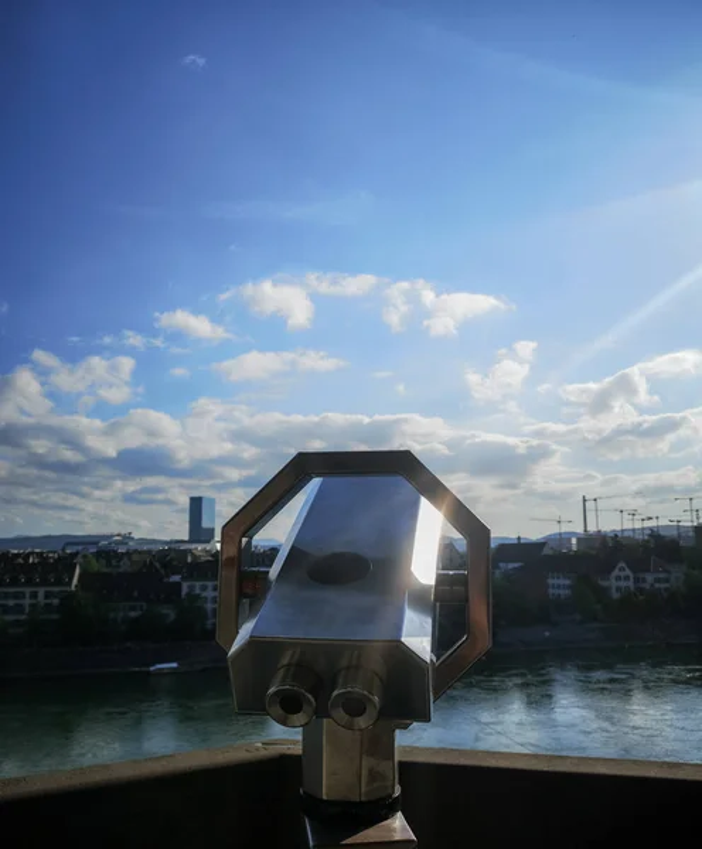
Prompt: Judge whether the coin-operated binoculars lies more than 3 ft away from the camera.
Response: Yep

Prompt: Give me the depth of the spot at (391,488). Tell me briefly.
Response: Estimated at 6.7 ft.

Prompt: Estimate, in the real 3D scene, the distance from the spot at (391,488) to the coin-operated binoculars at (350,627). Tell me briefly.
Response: Best guess: 1.3 ft.

